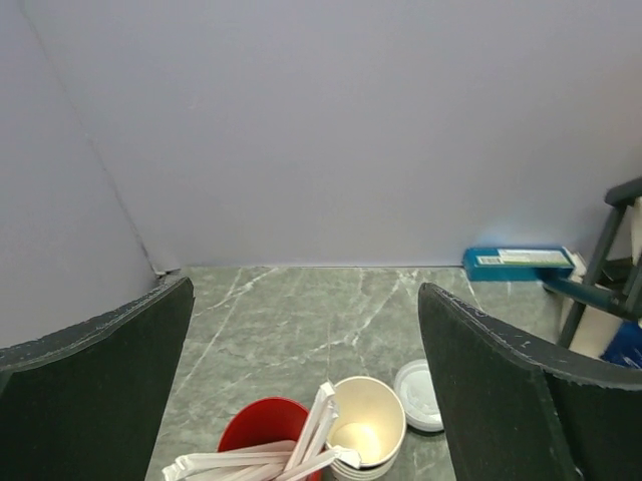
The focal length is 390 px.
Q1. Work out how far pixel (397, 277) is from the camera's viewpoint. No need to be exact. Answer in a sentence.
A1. The distance between the lens and pixel (397, 277) is 73 centimetres.

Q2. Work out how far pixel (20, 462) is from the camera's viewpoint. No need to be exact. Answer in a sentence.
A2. The distance between the lens and pixel (20, 462) is 7 centimetres.

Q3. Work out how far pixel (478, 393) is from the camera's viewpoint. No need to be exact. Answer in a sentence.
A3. The distance between the lens and pixel (478, 393) is 9 centimetres.

